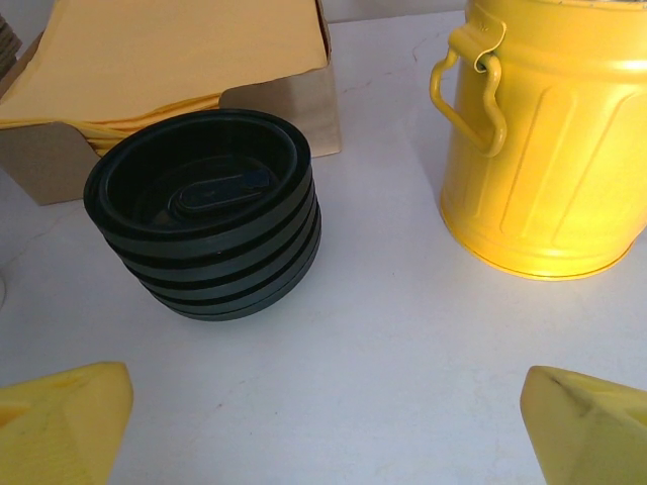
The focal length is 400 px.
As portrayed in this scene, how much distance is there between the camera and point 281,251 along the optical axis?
157 mm

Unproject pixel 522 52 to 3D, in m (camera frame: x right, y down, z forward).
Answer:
(0.060, -0.057, 0.118)

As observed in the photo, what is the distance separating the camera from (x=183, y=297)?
0.519 feet

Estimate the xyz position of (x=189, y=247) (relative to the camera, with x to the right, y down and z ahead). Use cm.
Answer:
(-4.5, 0.2, 13.4)

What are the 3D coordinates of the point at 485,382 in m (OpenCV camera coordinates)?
(0.064, 0.055, 0.154)

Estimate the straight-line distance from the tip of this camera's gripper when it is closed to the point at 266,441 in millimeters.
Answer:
75

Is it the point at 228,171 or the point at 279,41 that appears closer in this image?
the point at 228,171

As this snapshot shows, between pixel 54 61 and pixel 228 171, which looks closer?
pixel 228 171

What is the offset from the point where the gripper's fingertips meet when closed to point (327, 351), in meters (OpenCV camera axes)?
(0.001, 0.013, 0.077)

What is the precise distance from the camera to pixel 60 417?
0.071 meters

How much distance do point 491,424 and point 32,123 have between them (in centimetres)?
26.0

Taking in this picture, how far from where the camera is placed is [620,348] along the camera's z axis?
0.155m

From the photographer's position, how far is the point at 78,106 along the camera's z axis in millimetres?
227

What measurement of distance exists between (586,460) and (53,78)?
32.1 centimetres

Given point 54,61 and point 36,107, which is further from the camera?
point 54,61

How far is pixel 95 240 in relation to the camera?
23.3 centimetres

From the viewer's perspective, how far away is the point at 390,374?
16.1cm

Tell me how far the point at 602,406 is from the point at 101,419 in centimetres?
9.9

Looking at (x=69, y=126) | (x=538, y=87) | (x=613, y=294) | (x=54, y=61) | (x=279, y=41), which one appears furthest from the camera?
(x=54, y=61)

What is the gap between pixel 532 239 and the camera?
16.6 centimetres

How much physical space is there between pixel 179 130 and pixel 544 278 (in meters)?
0.180

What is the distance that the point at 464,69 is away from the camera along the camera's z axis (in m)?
0.144

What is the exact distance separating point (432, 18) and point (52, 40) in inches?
12.28

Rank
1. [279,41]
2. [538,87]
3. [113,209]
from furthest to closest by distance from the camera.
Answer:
[279,41], [113,209], [538,87]

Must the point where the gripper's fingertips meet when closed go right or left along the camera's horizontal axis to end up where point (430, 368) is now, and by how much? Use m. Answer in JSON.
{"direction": "right", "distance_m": 0.043}

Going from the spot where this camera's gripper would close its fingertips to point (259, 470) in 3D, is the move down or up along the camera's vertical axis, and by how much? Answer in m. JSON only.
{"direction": "down", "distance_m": 0.050}

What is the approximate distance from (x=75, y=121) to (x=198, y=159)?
0.272 ft
